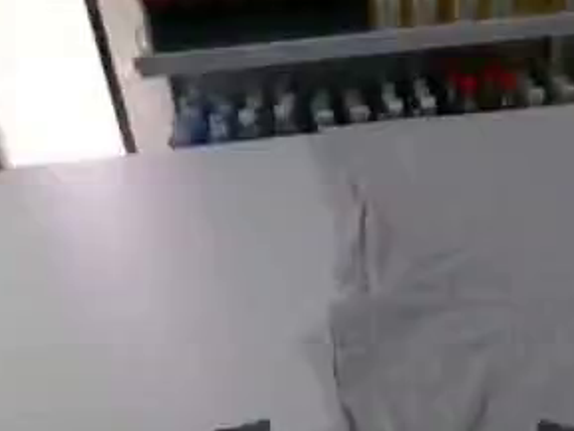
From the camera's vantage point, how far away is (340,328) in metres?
0.309

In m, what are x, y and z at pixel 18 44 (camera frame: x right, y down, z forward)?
(-0.731, -0.466, 1.960)

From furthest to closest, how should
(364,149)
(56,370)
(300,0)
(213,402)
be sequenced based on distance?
1. (300,0)
2. (364,149)
3. (56,370)
4. (213,402)

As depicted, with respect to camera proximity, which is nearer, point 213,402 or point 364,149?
point 213,402

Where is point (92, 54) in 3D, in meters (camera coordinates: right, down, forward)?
(-0.534, -0.444, 1.956)

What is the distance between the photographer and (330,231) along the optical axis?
1.322 ft

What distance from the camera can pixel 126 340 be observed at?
327 millimetres

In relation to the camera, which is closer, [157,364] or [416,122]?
[157,364]

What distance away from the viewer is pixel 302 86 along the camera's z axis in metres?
1.518

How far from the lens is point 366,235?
0.391 metres

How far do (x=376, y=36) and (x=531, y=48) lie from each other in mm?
438

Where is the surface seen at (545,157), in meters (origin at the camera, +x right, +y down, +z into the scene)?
(0.187, -0.042, 0.460)

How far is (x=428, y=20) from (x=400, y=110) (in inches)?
6.96

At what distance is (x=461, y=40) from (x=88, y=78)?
1153 mm

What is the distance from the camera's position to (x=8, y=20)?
193.3 cm

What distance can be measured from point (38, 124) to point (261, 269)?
1.845 metres

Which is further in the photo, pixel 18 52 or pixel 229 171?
pixel 18 52

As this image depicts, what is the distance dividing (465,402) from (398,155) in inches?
10.79

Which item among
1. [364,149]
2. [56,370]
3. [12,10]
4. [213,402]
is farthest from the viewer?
[12,10]

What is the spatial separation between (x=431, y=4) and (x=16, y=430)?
1.151m

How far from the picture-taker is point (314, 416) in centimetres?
25.8

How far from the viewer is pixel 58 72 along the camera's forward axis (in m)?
1.984

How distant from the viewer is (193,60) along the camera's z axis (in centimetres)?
128.2
